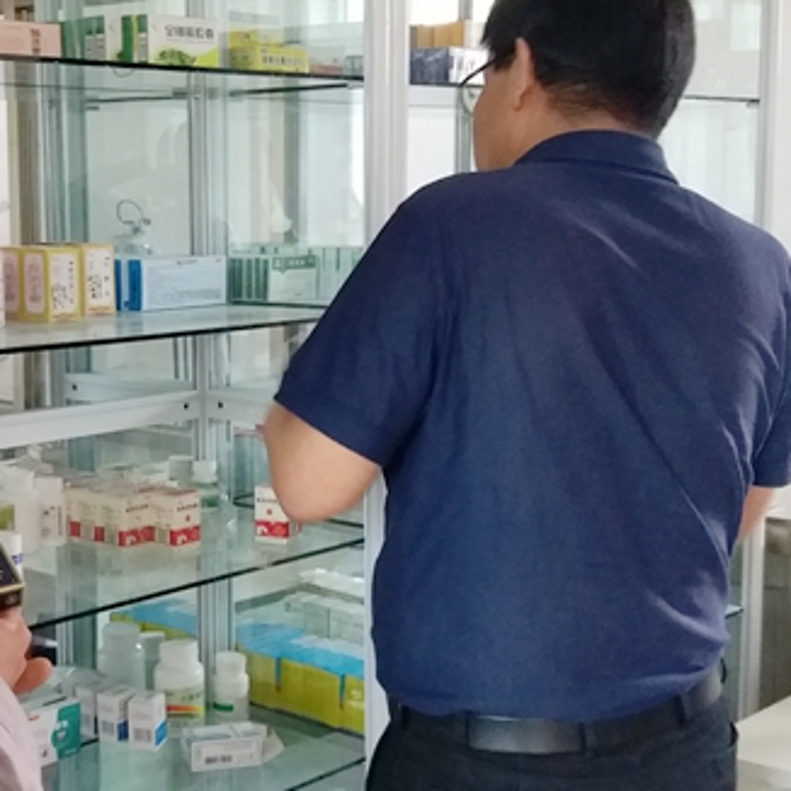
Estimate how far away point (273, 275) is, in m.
2.11
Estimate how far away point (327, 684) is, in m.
1.90
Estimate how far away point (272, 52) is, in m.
1.68
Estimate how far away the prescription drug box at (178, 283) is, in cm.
184.1
